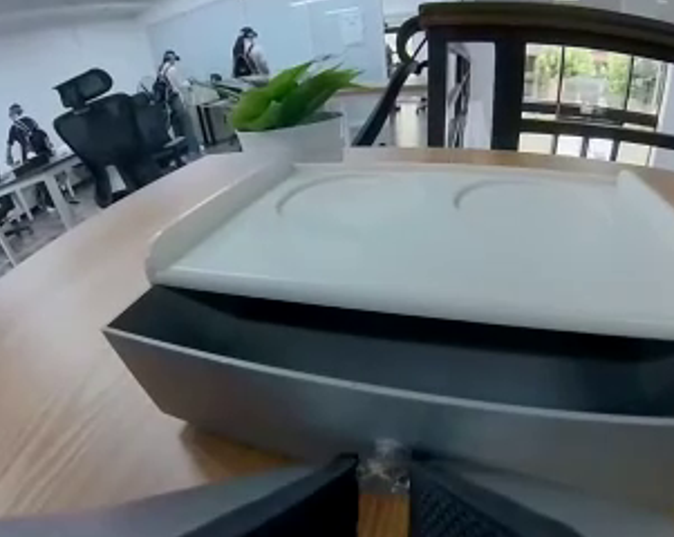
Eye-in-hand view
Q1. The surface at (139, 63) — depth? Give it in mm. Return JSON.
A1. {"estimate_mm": 4918}

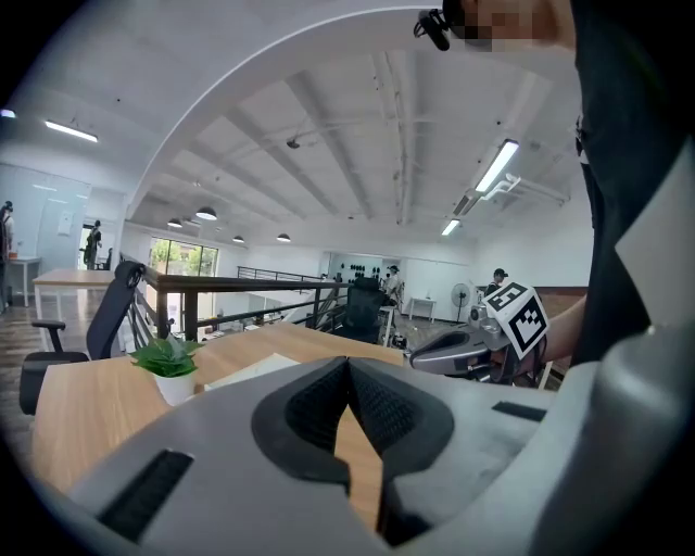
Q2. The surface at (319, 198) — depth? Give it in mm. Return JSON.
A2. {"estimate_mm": 4809}

